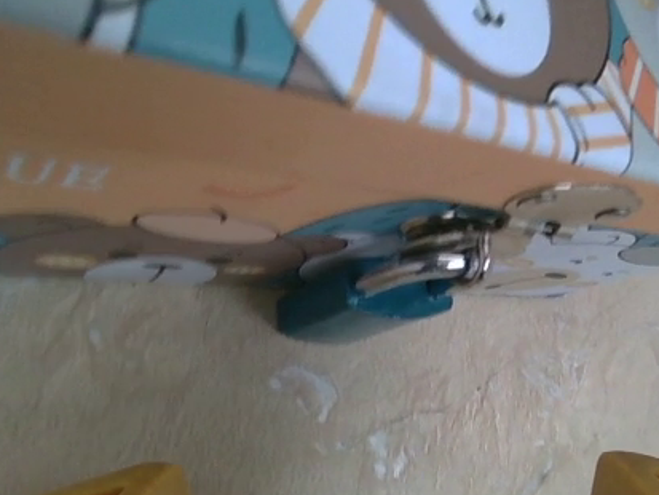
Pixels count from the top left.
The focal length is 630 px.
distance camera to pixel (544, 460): 15cm
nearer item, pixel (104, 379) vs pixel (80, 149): pixel (80, 149)
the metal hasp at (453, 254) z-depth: 9cm
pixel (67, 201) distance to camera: 7cm
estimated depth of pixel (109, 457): 10cm
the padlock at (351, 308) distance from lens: 10cm
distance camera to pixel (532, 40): 7cm
